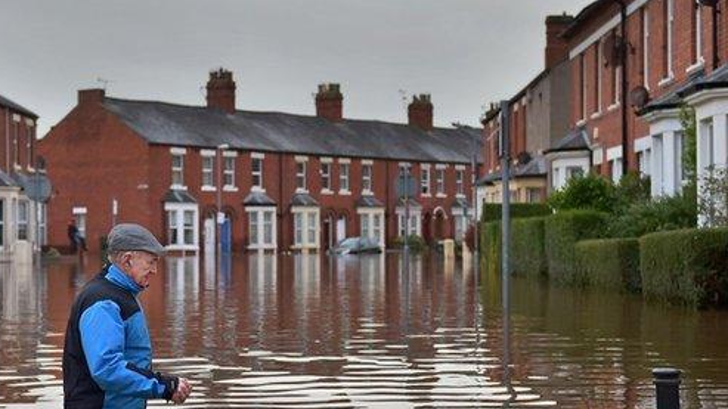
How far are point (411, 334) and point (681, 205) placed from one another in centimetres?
931

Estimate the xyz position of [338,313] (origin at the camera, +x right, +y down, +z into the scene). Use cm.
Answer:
(-37, 158, 2181)

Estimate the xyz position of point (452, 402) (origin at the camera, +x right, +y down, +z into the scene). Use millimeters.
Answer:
(631, 1419, 10855)

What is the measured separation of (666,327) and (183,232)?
60959 millimetres

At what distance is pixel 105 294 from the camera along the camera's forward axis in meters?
7.90

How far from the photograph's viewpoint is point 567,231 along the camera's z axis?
29.3 metres

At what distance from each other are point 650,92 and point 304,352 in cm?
2025

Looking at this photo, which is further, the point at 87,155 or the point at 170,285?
the point at 87,155

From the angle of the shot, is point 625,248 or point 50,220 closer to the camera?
point 625,248

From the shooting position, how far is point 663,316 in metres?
19.2

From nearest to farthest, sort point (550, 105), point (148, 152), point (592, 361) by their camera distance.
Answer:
point (592, 361), point (550, 105), point (148, 152)

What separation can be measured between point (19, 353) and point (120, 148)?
6233cm

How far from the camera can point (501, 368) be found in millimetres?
13289

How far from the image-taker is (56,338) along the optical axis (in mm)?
16705

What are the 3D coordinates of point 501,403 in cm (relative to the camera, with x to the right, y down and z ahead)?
(97, 141, 1075)

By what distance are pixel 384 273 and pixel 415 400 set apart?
29.1m

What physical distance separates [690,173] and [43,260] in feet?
110

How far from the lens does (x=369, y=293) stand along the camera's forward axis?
93.1 ft

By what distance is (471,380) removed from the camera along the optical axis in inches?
487

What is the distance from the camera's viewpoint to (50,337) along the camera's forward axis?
1693 centimetres

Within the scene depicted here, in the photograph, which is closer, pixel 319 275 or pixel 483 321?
pixel 483 321

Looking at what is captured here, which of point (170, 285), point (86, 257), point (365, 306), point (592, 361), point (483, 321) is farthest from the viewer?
point (86, 257)

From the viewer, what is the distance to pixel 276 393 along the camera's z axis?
1143 centimetres
